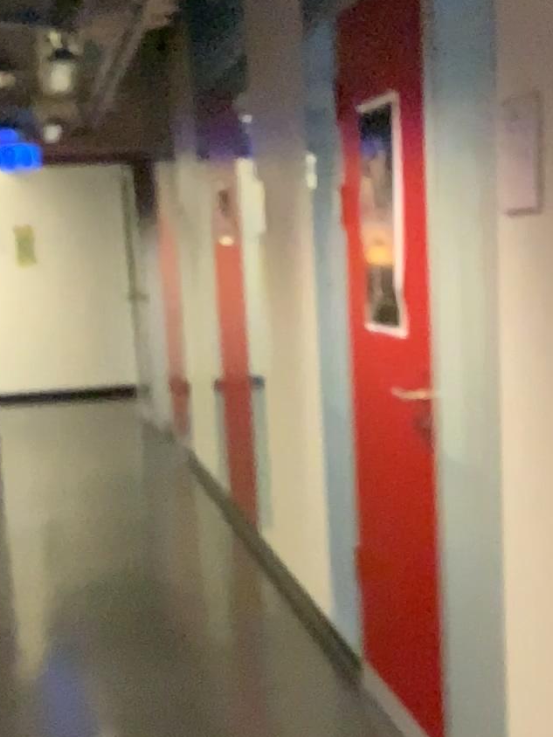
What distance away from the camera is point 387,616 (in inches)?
156

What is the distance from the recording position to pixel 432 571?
144 inches

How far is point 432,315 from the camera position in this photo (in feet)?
11.4

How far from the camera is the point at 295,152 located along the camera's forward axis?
481 cm

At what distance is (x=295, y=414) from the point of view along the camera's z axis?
15.9 ft

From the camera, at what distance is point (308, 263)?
15.3 ft

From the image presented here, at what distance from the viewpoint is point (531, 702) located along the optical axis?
2.90 meters

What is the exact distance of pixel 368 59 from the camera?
411cm
